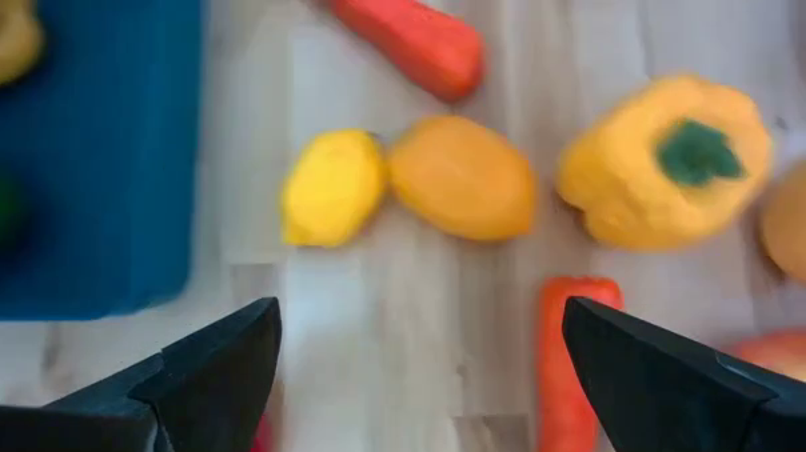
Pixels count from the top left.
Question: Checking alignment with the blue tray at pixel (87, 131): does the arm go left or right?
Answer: Pretty sure it's left.

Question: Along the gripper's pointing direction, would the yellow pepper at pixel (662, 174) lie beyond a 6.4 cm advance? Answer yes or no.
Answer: Yes.

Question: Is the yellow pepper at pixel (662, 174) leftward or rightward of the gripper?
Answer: I'd say right.

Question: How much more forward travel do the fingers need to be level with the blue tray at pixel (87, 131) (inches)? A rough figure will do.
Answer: 6 in from the fingertips.

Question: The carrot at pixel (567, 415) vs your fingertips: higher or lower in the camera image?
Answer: In the camera image, the carrot at pixel (567, 415) appears lower than the fingertips.

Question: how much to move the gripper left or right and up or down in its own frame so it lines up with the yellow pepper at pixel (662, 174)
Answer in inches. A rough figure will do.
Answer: Go 4 in to the right and 1 in up.

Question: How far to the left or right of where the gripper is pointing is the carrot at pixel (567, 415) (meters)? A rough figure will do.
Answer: It's 0.08 m to the right.

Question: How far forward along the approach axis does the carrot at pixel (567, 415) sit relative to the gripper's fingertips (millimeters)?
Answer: 64 mm from the fingertips.

